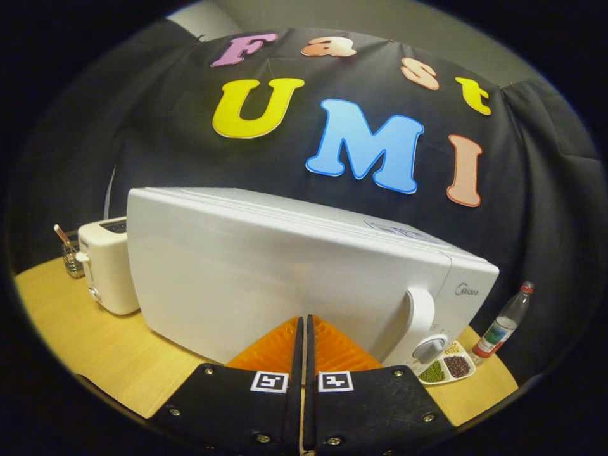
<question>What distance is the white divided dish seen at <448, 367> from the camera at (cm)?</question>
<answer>Approximately 20.5 cm.</answer>
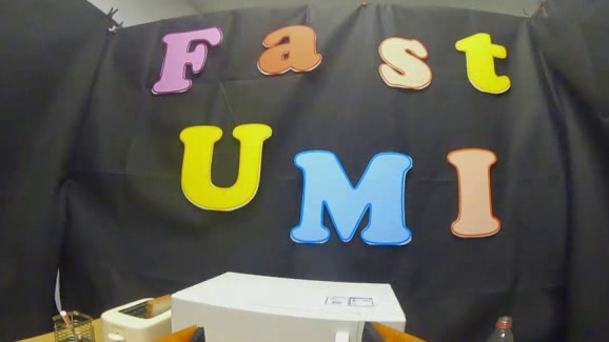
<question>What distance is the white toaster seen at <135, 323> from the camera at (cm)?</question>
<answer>Approximately 52.8 cm.</answer>
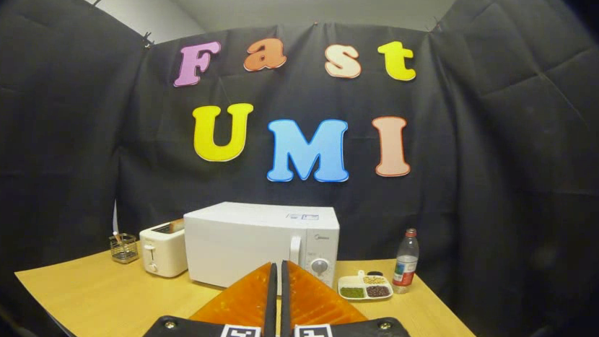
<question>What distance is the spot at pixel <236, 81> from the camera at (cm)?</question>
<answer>Approximately 109.9 cm.</answer>
